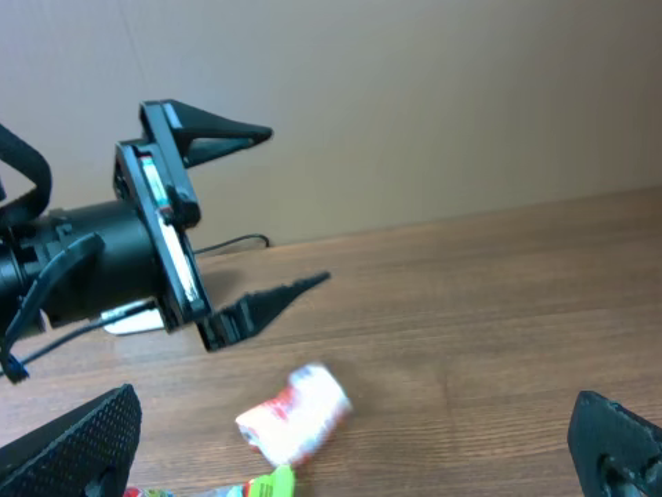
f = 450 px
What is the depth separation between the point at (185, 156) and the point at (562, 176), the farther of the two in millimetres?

315 mm farther.

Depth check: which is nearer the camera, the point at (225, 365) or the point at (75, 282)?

Looks like the point at (75, 282).

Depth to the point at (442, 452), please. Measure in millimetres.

I'd say 288 mm.

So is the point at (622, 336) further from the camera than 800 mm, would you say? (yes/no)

No

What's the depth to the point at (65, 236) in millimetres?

206 mm from the camera.

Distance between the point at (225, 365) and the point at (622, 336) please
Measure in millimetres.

Close to 339 mm.

